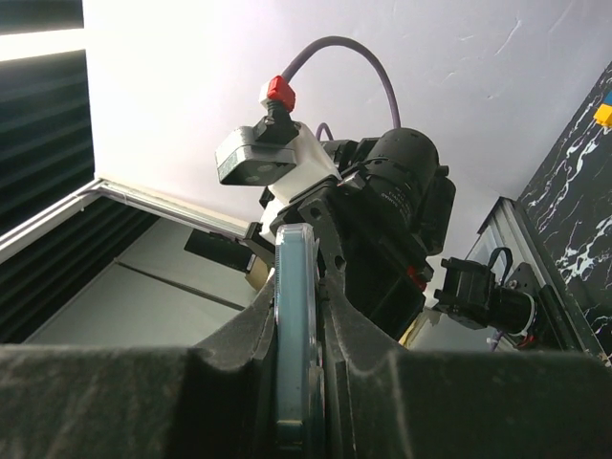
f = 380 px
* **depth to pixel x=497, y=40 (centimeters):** 62.3
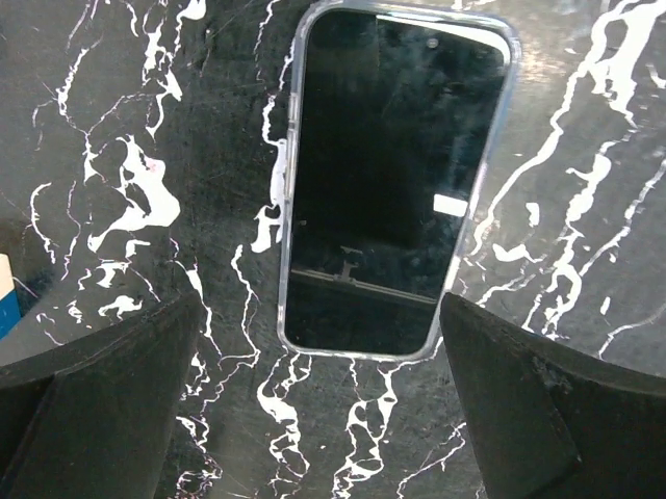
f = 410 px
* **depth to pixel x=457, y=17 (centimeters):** 13.5
